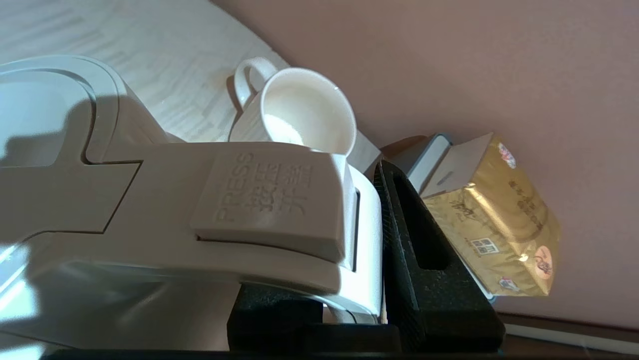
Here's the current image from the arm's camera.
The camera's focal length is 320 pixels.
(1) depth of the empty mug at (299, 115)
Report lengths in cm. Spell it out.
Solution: Thirty-two centimetres.
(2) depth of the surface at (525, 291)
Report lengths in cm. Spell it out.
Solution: Thirty-one centimetres.
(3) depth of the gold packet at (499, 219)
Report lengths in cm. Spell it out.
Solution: Twenty-eight centimetres.
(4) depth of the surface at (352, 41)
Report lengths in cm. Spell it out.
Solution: Thirty-four centimetres.
